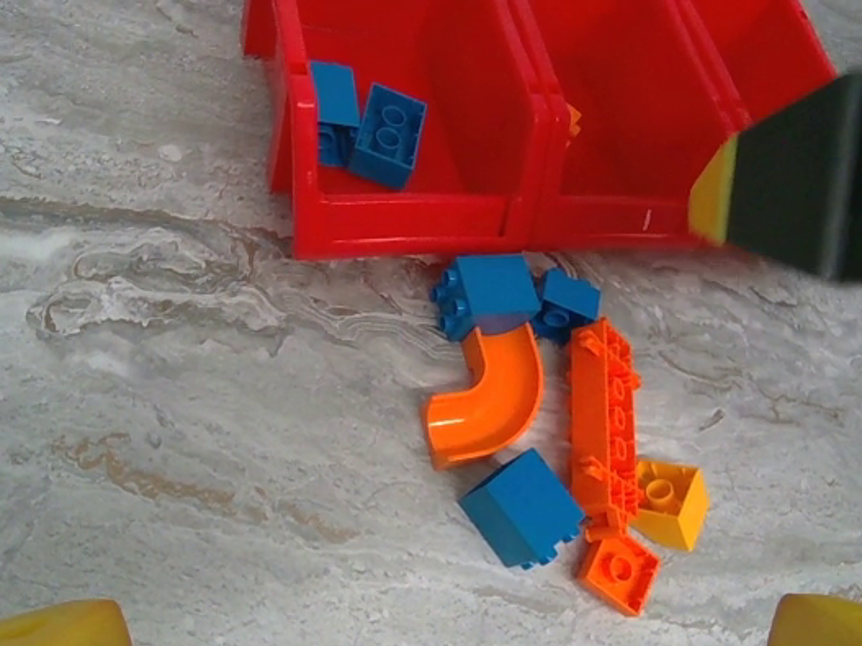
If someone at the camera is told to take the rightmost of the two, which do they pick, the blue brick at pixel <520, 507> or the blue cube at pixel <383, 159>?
the blue brick
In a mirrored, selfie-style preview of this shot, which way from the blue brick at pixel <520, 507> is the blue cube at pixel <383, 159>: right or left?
right
